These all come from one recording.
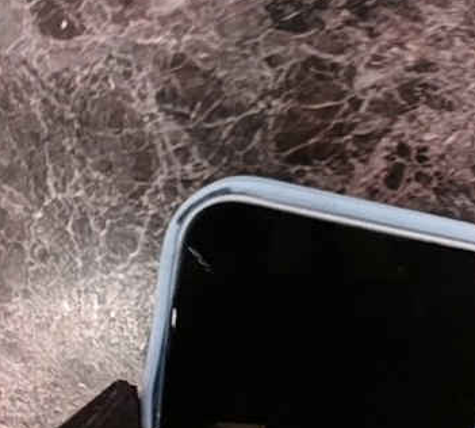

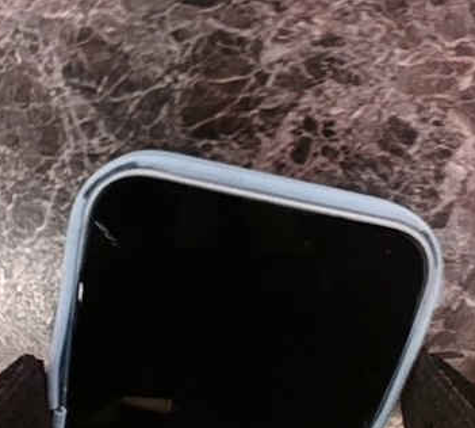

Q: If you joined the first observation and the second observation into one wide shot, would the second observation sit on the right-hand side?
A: yes
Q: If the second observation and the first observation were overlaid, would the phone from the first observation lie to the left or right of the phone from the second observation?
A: right
